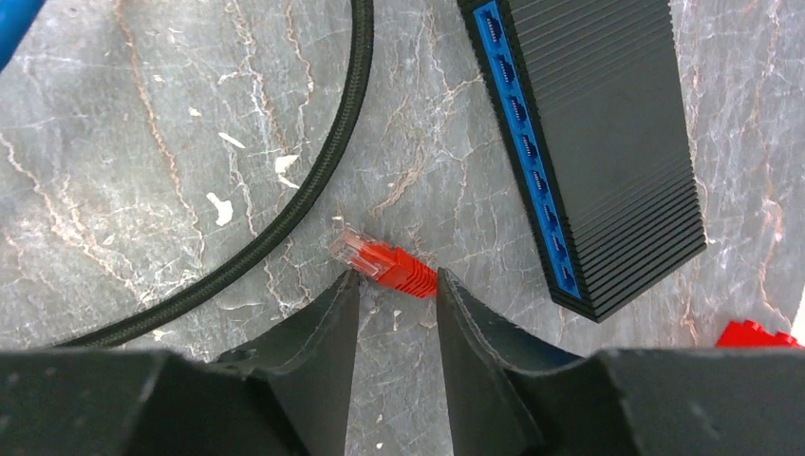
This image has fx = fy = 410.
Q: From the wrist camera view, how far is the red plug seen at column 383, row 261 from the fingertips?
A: About 0.8 cm from the red plug seen at column 383, row 261.
